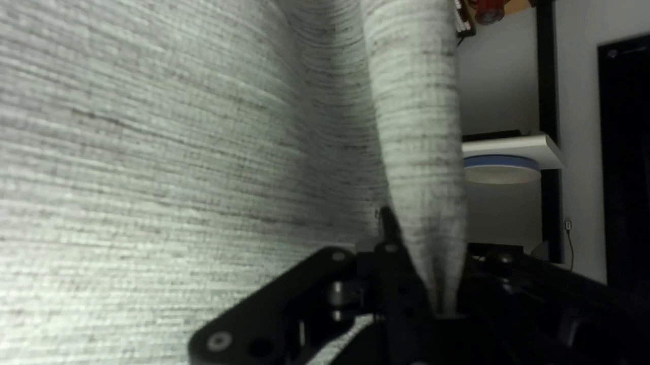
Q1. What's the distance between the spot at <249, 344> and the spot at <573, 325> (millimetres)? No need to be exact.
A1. 87 mm

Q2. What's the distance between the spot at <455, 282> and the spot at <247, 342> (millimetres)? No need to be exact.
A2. 58 mm

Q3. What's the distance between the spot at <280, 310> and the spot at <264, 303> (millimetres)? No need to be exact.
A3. 5 mm

